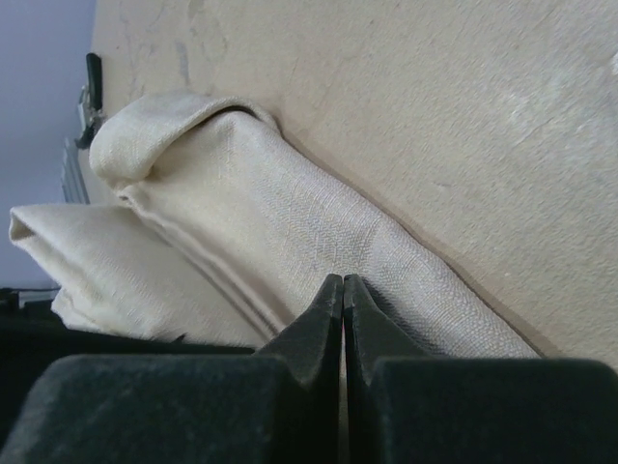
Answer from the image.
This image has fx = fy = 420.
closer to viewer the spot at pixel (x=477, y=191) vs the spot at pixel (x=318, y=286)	The spot at pixel (x=477, y=191)
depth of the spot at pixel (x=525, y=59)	4 inches
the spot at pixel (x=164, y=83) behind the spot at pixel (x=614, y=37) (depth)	9 inches
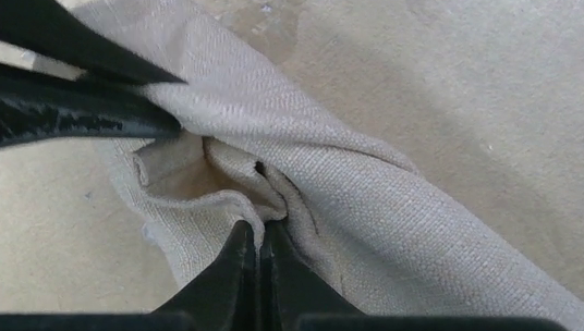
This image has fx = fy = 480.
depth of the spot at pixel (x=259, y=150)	5 inches
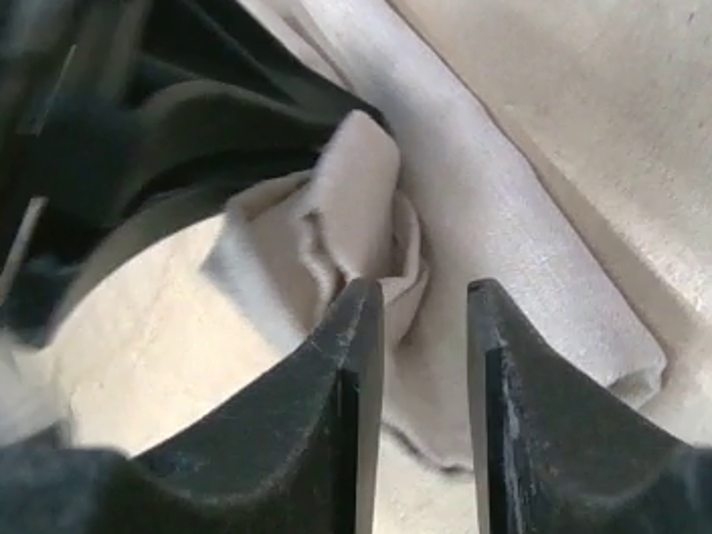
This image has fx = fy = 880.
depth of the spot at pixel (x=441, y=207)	9 inches
